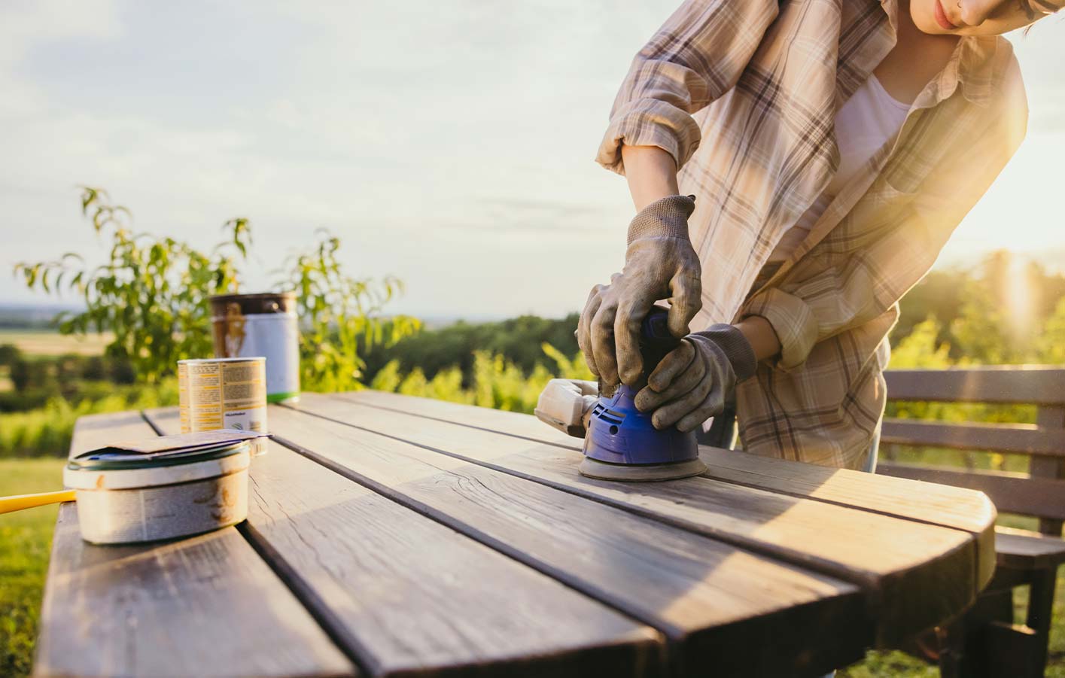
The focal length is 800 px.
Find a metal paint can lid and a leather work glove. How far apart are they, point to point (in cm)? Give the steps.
Metal paint can lid: pixel (154, 466), depth ≈ 63.5 cm
Leather work glove: pixel (641, 290), depth ≈ 83.2 cm
Difference in the image plane ≈ 44.2 cm
Depth difference = 83.2 − 63.5 = 19.7 cm
Total distance = √(difference in the image plane² + depth difference²) = √(44.2² + 19.7²) = 48.4 cm
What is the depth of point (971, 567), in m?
0.617
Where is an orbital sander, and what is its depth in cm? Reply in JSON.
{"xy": [635, 430], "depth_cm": 84.3}
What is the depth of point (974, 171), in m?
1.228
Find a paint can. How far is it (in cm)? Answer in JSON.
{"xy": [159, 492], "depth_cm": 64.0}
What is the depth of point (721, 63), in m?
1.134
